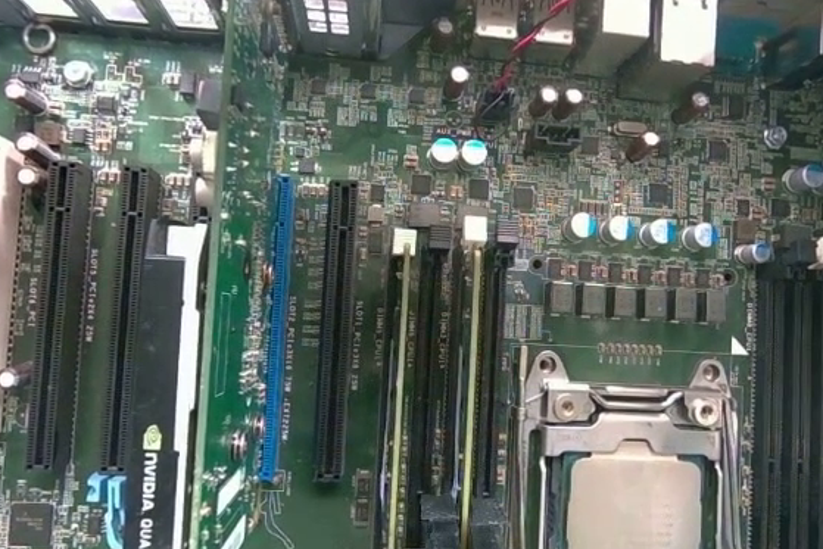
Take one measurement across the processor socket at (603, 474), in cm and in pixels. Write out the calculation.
Actual span ≈ 7.4 cm
Endpoints: (517, 470), (736, 481)
Span in the image = √((736 − 517)² + (481 − 470)²) = 219 px
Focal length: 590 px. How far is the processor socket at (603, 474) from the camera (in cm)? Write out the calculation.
Depth = focal length × actual span / span in the image = 590 × 7.4 / 219 = 19.9 cm
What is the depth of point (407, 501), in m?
0.176
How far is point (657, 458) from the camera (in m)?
0.184
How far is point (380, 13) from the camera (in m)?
0.168
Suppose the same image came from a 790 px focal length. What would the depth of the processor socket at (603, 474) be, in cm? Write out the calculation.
Depth = focal length × actual span / span in the image = 790 × 7.4 / 219 = 26.7 cm
